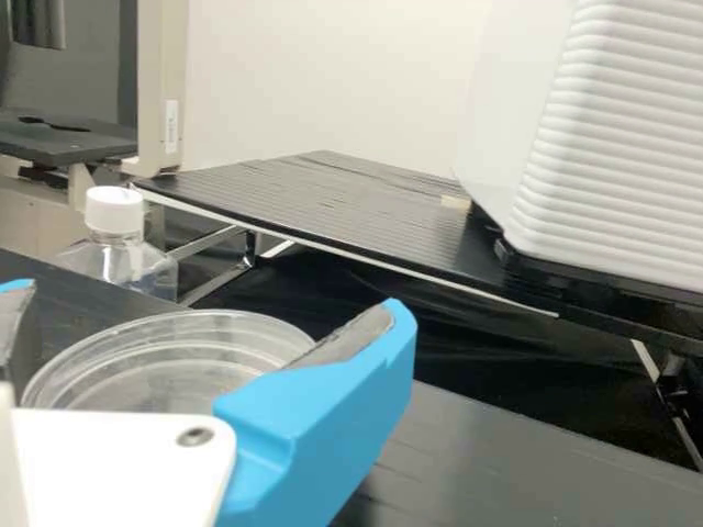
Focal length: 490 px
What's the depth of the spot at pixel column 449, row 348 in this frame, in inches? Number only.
26.0

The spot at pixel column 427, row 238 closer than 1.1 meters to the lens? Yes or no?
yes

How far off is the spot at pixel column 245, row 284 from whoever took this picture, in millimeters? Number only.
730

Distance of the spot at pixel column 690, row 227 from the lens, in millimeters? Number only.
298

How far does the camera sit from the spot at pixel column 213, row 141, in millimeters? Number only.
1311

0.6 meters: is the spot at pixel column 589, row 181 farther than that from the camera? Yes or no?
no

